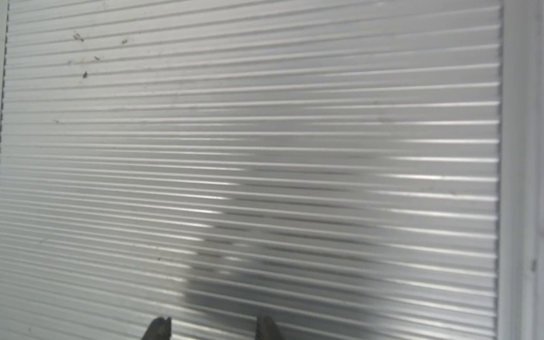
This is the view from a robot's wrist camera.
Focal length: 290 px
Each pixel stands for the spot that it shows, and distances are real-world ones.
**Question:** Kindly provide the distance between the point at (528, 293) and the point at (354, 230). No need to be exact.
**Answer:** Best guess: 2 inches.

**Question:** In the actual world, the point at (33, 240) is how far from the point at (442, 93)? No need to be exact.
**Answer:** roughly 7 inches

**Question:** From the camera, how far is the point at (333, 319)? No need to be exact.
**Answer:** It's about 4 inches away.

**Question:** How much distance separates the camera from the point at (464, 260)? No need to be exact.
**Answer:** 4 inches or so.

**Question:** From where this photo was taken, how far away is the point at (528, 293)? No need to be exact.
**Answer:** Roughly 4 inches.

**Question:** Find the distance between the point at (435, 146) and the camera. No need to be exact.
**Answer:** It's roughly 4 inches from the lens.

**Question:** Judge whether the point at (442, 93) lies more than 1.6 inches away from the camera.
**Answer:** yep

